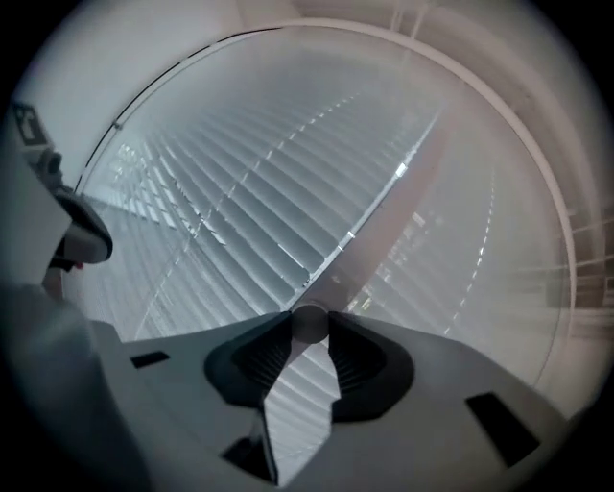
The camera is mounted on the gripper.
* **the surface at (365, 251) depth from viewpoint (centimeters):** 12.0
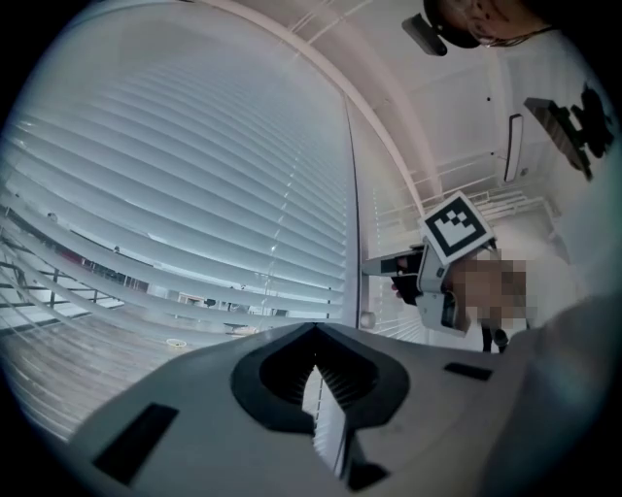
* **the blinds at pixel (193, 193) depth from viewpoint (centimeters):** 12.5
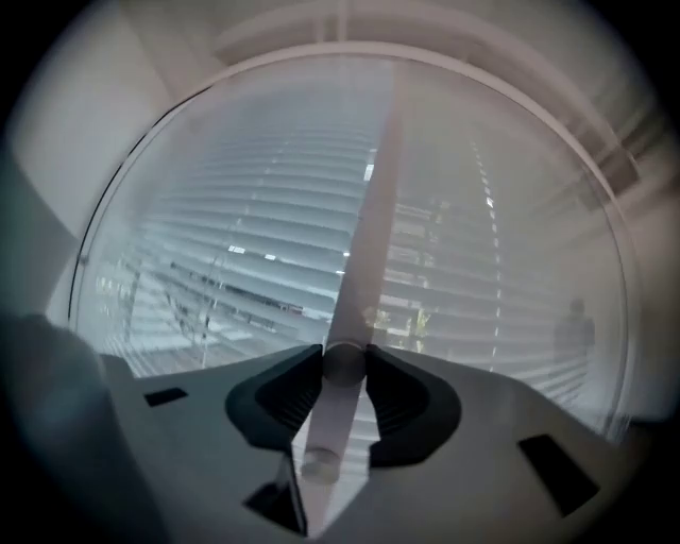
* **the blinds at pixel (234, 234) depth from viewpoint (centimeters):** 18.0
